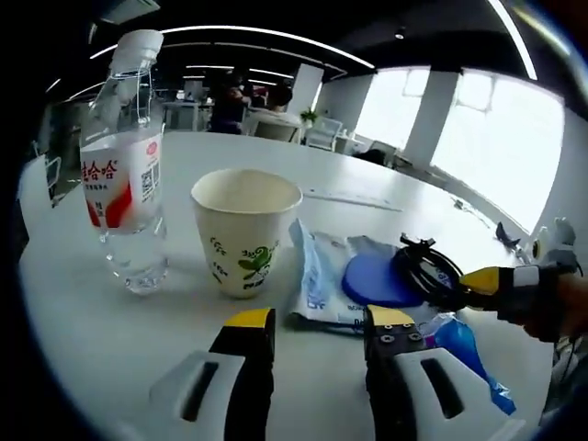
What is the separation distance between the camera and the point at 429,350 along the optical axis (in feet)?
0.171

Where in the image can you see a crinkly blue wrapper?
[464, 349]

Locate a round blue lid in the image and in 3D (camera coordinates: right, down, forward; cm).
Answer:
(378, 280), at (6.3, 5.3, 17.7)

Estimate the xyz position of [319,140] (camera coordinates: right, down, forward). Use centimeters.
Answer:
(9.6, -139.5, 294.4)

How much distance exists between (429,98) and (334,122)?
5.444 feet

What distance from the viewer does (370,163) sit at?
0.945m

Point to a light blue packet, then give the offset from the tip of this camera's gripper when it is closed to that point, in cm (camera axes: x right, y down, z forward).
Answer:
[321,280], offset (0.9, -0.5, 3.2)

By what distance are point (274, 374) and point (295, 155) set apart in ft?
1.980

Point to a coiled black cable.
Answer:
(430,267)

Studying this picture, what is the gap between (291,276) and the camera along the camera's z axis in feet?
0.566

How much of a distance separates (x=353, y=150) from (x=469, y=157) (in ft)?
6.093

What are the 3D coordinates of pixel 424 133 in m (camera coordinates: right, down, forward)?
(1.690, -1.413, 2.381)

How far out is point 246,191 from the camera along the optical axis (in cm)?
14.0

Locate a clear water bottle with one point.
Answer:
(122, 165)

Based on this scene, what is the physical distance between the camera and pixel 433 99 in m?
2.109

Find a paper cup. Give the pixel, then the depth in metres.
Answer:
(244, 230), 0.095 metres

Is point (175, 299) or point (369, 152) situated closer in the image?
point (175, 299)

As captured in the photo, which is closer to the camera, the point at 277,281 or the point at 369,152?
the point at 277,281

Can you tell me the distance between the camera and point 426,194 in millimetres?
777

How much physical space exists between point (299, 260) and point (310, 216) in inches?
3.83

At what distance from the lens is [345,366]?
0.108 m

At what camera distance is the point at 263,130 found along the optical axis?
1.497 metres
